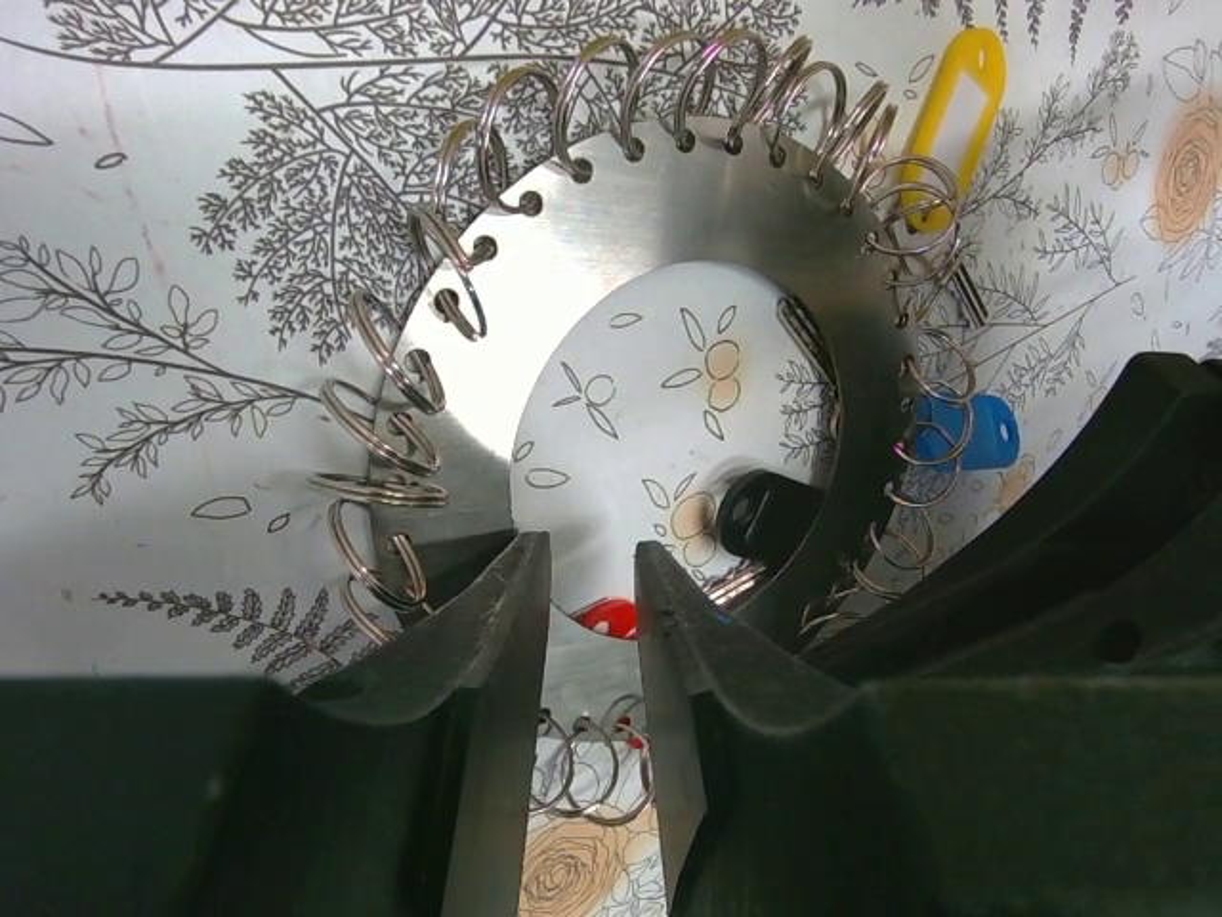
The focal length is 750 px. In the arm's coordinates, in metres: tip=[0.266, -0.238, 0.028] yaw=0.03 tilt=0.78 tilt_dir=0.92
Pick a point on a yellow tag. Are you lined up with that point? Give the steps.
Yellow tag: at (961, 106)
Spot straight below the gripper: (561, 537)
Gap right in the image ~ 0.108 m
Gap up in the image ~ 0.092 m
Image right, in the arm's axes = (cos(yaw), sin(yaw)) = (cos(0.03), sin(0.03)) = (1.000, 0.030)
Image up, in the arm's axes = (-sin(yaw), cos(yaw)) = (-0.030, 1.000)
Move = gap right * image right + gap up * image up = 0.108 * (1.000, 0.030) + 0.092 * (-0.030, 1.000) = (0.105, 0.095) m
Target = tip + move = (0.266, -0.238) + (0.105, 0.095) = (0.371, -0.143) m
Distance to move = sqrt(0.105**2 + 0.095**2) = 0.142 m
Lined up (within 0.02 m)? 0.142 >= 0.02, so no
